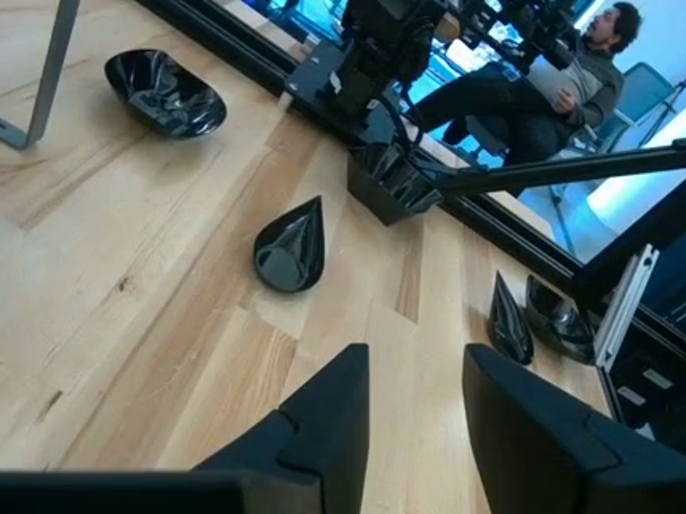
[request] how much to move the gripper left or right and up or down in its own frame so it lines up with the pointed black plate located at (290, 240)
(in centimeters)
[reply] 6.7 centimeters to the left / 4.0 centimeters down
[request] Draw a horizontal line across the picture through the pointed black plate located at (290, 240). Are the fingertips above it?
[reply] no
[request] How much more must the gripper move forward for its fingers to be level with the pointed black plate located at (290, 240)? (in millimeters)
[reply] 244 millimeters
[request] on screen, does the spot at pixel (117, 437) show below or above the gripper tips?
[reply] below
